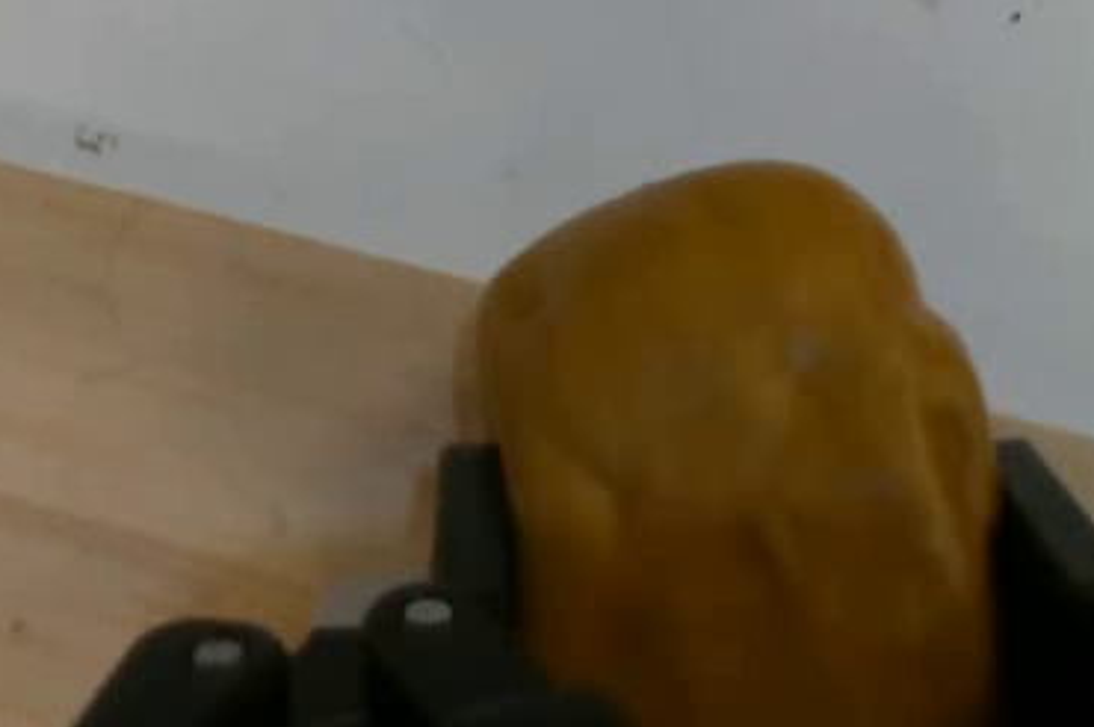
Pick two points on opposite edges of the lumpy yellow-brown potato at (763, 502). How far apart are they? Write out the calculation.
Real size: about 4.3 cm
Endpoints: (517, 540), (994, 468)
Apparent size = sqrt((994 - 517)^2 + (540 - 468)^2) = 482 px
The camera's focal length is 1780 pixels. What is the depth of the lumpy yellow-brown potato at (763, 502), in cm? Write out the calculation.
Depth = focal length * real size / apparent size = 1780 * 4.3 / 482 = 15.9 cm
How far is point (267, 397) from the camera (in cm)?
24.3
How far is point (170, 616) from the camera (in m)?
0.235
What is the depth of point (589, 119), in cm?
27.2
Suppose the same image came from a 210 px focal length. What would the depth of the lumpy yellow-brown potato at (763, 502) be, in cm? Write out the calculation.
Depth = focal length * real size / apparent size = 210 * 4.3 / 482 = 1.9 cm
